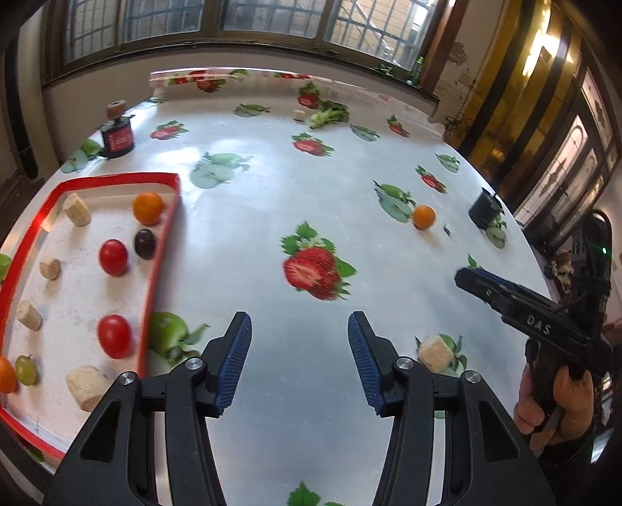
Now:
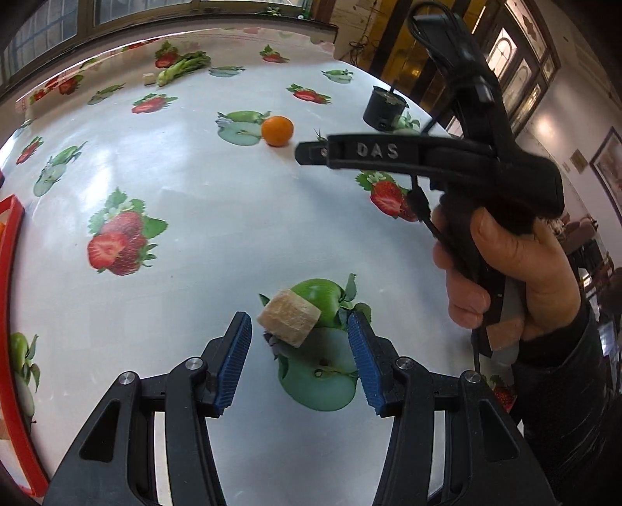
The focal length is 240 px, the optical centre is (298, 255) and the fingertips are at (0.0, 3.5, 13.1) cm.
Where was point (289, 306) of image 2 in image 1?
[442, 347]
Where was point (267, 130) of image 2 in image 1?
[417, 216]
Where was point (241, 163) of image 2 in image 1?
[400, 236]
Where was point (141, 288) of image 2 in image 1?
[339, 315]
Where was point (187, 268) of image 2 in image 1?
[373, 308]
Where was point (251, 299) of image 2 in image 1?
[411, 339]
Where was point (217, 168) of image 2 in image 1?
[385, 235]
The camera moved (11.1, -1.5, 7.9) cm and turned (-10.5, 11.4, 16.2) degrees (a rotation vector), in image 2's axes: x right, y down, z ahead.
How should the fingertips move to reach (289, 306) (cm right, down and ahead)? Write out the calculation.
Same point in image 1: (442, 347)
Lens distortion: too large to triangulate
Estimated depth ≈ 13.2 cm
Right of the camera = (x - centre x) * depth / focal length = (289 - 298) * 13.2 / 240 = -0.5 cm
Down from the camera = (y - centre y) * depth / focal length = (306 - 255) * 13.2 / 240 = 2.8 cm
Offset = (right, down, depth) - fingertips = (-0.5, 2.8, 13.2) - (0.0, 3.5, 13.1) = (-0.5, -0.7, 0.1) cm
Between the fingers? yes
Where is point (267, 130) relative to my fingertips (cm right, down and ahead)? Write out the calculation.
Same point in image 1: (417, 216)
Lens distortion: too large to triangulate
Estimated depth ≈ 23.0 cm
Right of the camera ≈ -3.3 cm
Down from the camera ≈ -13.2 cm
Offset = (right, down, depth) - fingertips = (-3.3, -13.2, 23.0) - (0.0, 3.5, 13.1) = (-3.3, -16.7, 9.9) cm
Between the fingers? no
